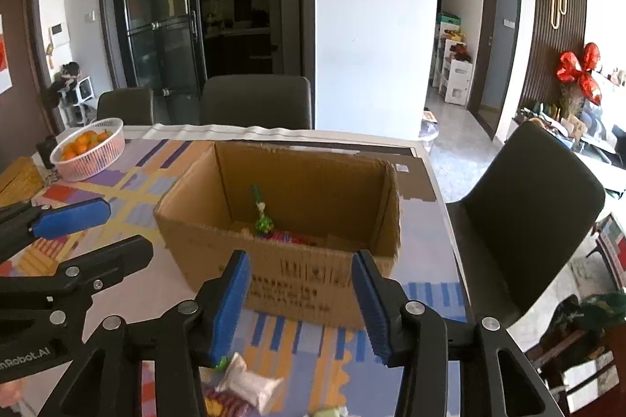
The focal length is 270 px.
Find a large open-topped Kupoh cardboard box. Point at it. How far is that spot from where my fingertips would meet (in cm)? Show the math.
Where the fingertips would meet: at (303, 258), depth ≈ 12.9 cm
Large open-topped Kupoh cardboard box: at (339, 201), depth ≈ 35.6 cm
Forward = object depth - fingertip depth = 35.6 - 12.9 = 22.7 cm
Right of the fingertips ≈ 5.0 cm
Down from the fingertips ≈ -1.3 cm
Distance = sqrt(forward^2 + right^2 + down^2) = sqrt(22.7^2 + 5.0^2 + (-1.3)^2) = 23.3 cm
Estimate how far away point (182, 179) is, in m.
0.286
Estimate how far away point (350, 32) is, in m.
1.178
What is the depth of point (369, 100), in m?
1.375
